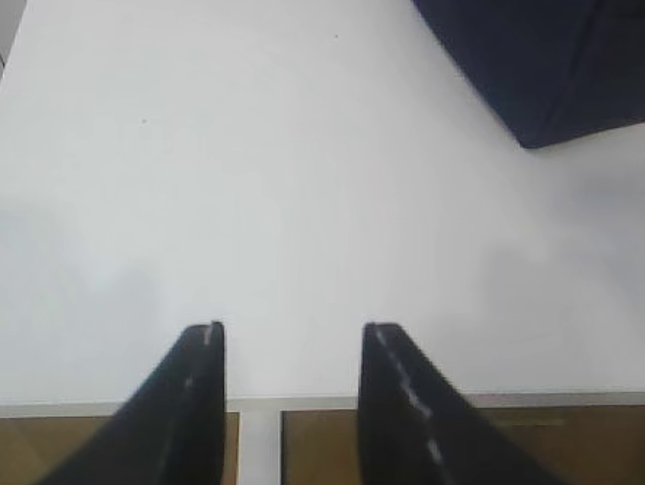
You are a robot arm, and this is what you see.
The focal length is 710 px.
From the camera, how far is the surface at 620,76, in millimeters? About 374 millimeters.
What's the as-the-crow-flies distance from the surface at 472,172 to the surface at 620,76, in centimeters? About 9.0 centimeters.
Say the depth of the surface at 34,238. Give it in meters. About 0.388 meters.
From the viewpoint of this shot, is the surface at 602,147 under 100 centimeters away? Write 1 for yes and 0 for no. 1
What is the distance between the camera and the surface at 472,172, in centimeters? About 41.5 centimeters.
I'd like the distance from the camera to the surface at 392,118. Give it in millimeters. About 436 millimeters.
